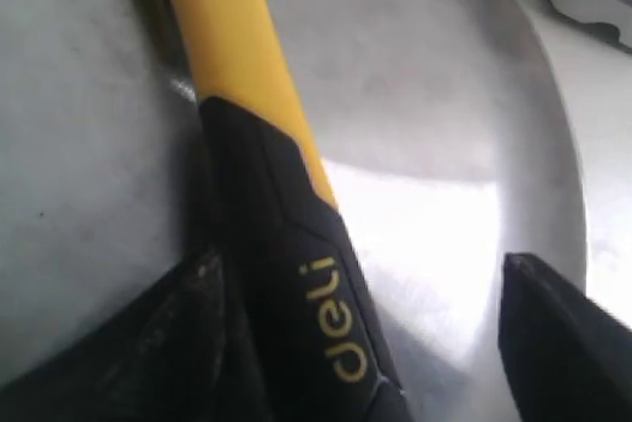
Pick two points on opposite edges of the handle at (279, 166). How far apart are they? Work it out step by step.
Actual size ≈ 2.5 cm
Endpoints: (219, 187), (318, 153)
Size in pixels = √((318 − 219)² + (187 − 153)²) = 105 px
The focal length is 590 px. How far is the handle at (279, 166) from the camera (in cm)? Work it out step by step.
Depth = focal length × actual size ÷ size in pixels = 590 × 2.5 ÷ 105 = 14.0 cm
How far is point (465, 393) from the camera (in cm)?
17.1
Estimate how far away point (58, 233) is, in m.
0.14
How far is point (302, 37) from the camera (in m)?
0.19
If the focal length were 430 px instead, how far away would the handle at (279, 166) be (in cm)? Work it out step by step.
Depth = focal length × actual size ÷ size in pixels = 430 × 2.5 ÷ 105 = 10.2 cm
